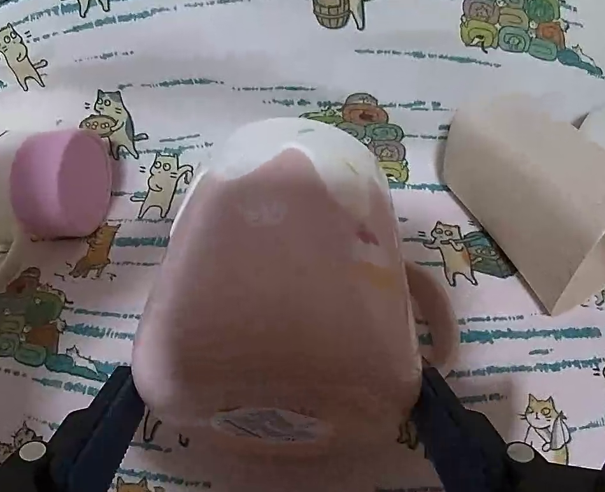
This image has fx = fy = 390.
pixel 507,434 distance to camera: 13.0 centimeters
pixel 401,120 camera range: 22.1 centimeters
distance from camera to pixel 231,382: 9.1 centimeters
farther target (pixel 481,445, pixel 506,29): pixel 506,29
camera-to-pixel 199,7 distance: 17.5 centimeters
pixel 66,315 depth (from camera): 18.0 centimeters
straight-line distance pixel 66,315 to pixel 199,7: 17.9 centimeters
